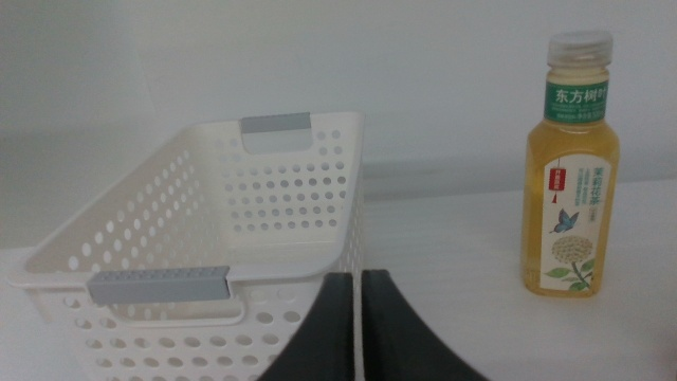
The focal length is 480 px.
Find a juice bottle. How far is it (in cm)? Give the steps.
Location: (572, 164)
Edge pixels: (564, 296), (580, 32)
Size in the image = √((580 - 564)² + (296 - 32)²) = 264 px
Actual size ≈ 20.1 cm
Depth = focal length × actual size / size in the image = 480 × 20.1 / 264 = 36.5 cm
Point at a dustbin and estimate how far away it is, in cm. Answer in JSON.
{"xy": [212, 243], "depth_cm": 49.6}
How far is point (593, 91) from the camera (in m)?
0.325
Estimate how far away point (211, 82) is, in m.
0.585
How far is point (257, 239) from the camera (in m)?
0.518
